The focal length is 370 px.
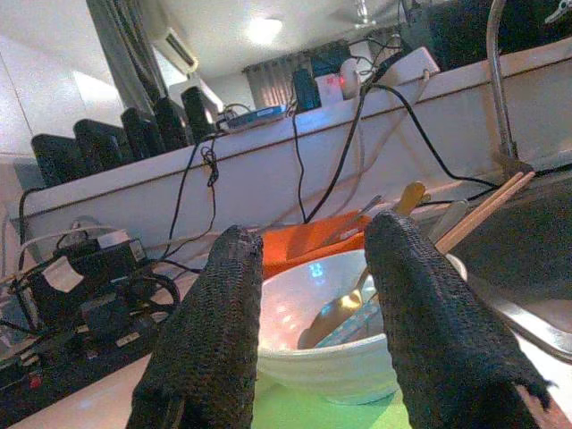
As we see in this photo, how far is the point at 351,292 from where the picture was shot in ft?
0.920

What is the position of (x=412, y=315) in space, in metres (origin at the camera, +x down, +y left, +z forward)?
(0.019, -0.024, 0.069)

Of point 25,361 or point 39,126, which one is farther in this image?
point 39,126

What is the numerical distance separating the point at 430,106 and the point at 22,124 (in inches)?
30.73

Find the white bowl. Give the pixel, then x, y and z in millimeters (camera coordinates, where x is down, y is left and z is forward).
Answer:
[323,365], at (71, -17, 171)

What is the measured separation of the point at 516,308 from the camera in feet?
0.930

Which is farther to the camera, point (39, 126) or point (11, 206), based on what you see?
point (39, 126)

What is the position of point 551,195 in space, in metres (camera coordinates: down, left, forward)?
(-0.030, -0.416, 0.568)

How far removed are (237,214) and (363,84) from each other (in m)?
0.320

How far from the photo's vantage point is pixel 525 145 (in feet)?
2.165

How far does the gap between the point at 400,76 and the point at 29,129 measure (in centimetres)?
72.7

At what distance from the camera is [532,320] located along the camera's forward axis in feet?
0.857

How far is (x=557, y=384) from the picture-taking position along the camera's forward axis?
19.6 cm

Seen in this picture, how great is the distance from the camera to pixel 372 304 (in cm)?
24.3

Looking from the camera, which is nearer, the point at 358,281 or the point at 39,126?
the point at 358,281

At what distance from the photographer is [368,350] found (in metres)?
0.165

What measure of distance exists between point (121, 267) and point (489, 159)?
64.7cm

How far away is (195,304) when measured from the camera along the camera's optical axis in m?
0.068
